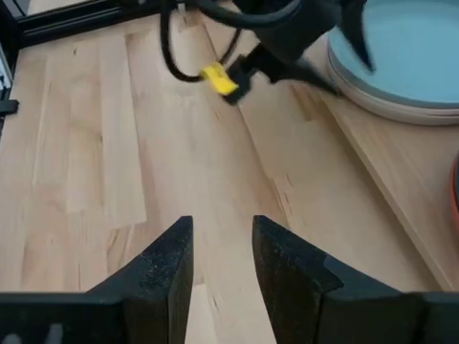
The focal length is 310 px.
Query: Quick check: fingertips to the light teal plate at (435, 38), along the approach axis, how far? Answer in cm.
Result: The light teal plate at (435, 38) is 25.2 cm ahead.
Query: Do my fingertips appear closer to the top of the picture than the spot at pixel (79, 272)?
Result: Yes.
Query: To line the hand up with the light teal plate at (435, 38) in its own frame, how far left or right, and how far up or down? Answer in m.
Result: The sideways and vertical offset from the gripper's axis to the light teal plate at (435, 38) is 0.234 m right and 0.074 m up.
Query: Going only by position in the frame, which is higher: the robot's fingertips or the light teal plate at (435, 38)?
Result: In the frame, the light teal plate at (435, 38) appears higher than the robot's fingertips.
